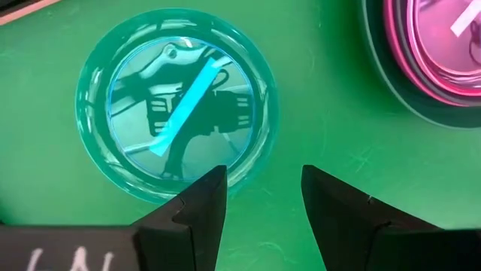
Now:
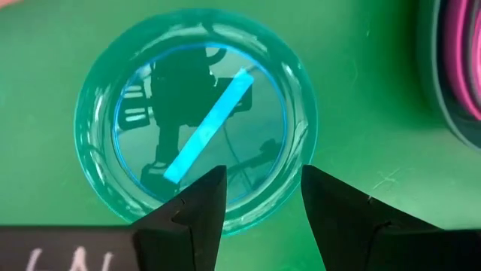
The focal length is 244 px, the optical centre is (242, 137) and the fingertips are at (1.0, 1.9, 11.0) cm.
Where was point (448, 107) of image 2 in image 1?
[396, 87]
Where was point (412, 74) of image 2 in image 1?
[364, 62]
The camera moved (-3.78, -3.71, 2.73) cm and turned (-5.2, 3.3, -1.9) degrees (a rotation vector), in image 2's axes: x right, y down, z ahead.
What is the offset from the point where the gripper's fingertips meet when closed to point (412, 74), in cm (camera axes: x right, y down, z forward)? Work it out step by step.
In image 1: (364, 62)
Lens distortion: small
Corrected for the turn = (364, 62) rotated by (5.2, -3.3, 1.9) degrees = (353, 43)
Shift in x = 353 - 412 = -59 px
Pixels from centre = 353 - 242 = 111 px
Depth = (focal length * move right - pixels from centre * move ahead) / shift = (244 * (-3.78) - 111 * 2.73) / (-59) = (-922.32 - 303.03) / (-59) = -1225.35 / (-59) = 20.8 cm
Right of the camera ≈ 14.7 cm
Down from the camera ≈ -5.5 cm
From the fingertips = (right, down, depth) - fingertips = (14.7, -5.5, 20.8) - (1.0, 1.9, 11.0) = (13.7, -7.4, 9.8) cm
Would closing now pinch that exact spot? no
